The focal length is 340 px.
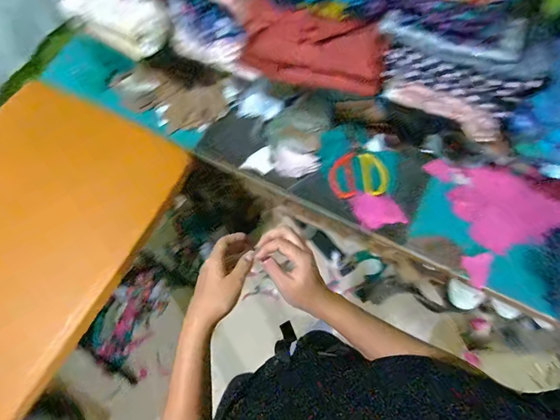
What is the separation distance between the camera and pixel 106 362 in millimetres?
1159

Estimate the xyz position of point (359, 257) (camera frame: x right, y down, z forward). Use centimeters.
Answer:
(30.8, 19.3, 138.4)

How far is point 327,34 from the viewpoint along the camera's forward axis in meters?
0.55

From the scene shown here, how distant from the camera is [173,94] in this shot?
880 mm

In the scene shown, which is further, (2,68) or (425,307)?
(425,307)

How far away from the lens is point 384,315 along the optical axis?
4.341 ft

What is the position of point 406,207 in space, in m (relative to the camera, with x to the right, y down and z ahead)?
(0.284, -0.002, 0.823)

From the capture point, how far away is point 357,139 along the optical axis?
0.85 m

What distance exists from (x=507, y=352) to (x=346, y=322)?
3.680 ft

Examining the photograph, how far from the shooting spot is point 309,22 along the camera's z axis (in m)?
0.54

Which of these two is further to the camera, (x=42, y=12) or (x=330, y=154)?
(x=42, y=12)

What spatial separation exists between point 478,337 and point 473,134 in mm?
977

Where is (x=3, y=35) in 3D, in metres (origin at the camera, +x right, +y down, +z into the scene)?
(-0.757, -0.477, 0.898)

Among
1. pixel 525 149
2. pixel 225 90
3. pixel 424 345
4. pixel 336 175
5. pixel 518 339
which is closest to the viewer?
pixel 424 345

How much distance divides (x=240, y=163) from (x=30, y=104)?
2.172 feet

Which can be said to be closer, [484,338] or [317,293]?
[317,293]

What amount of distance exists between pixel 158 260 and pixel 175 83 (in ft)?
2.38

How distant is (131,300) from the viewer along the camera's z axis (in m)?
1.26

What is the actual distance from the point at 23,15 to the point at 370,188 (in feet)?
3.44

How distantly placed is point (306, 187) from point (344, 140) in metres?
0.15

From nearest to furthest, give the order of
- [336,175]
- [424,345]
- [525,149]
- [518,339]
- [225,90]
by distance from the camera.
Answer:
[424,345]
[525,149]
[336,175]
[225,90]
[518,339]

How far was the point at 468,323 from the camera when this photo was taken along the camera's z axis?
50.67 inches

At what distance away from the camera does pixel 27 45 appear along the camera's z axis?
0.95m
